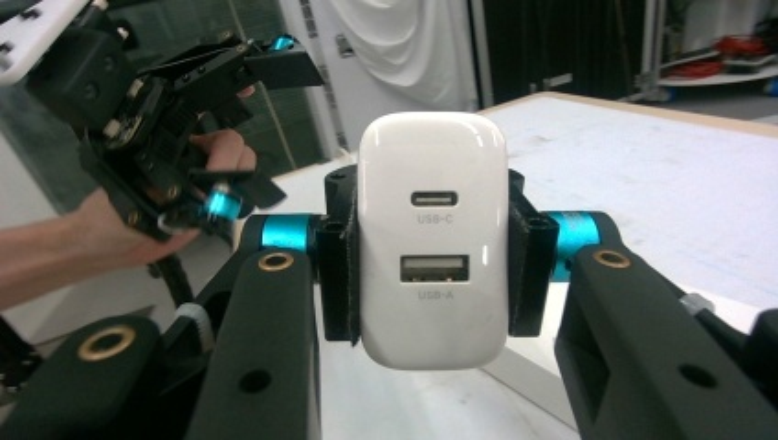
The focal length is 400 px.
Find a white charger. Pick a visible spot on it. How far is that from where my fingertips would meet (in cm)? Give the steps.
Where the fingertips would meet: at (419, 250), depth ≈ 11.2 cm
White charger: at (433, 156), depth ≈ 9.1 cm
Forward = object depth - fingertip depth = 9.1 - 11.2 = -2.1 cm
Right of the fingertips ≈ 0.2 cm
Down from the fingertips ≈ -2.3 cm
Total distance = sqrt(forward^2 + right^2 + down^2) = sqrt((-2.1)^2 + 0.2^2 + (-2.3)^2) = 3.1 cm
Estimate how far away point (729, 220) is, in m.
0.28
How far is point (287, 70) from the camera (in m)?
0.22
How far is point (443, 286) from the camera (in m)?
0.09
